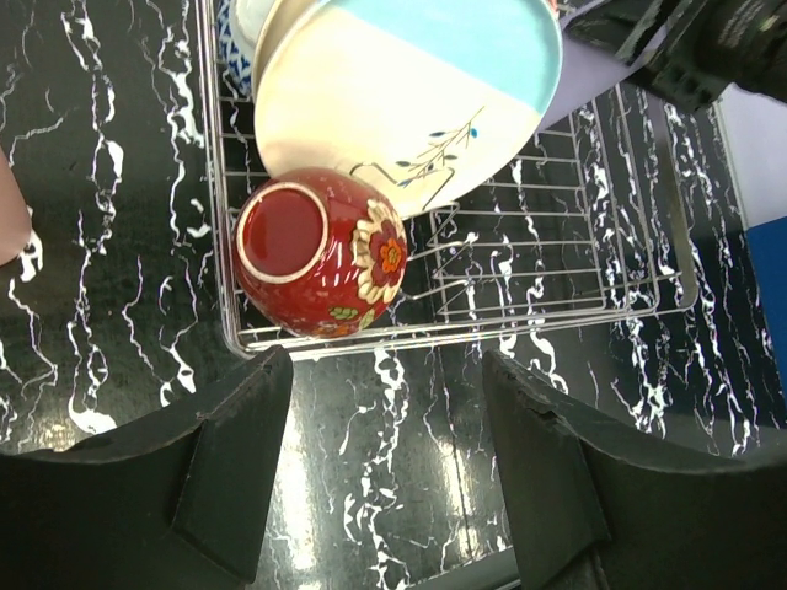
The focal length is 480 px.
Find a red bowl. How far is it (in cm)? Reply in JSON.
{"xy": [315, 251], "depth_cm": 26.6}
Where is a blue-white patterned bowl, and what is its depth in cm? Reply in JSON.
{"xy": [231, 37], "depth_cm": 31.8}
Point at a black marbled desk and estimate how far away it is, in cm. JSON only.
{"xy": [111, 369], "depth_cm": 32.6}
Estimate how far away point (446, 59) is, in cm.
29.3
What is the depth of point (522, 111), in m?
0.351
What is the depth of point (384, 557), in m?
0.382
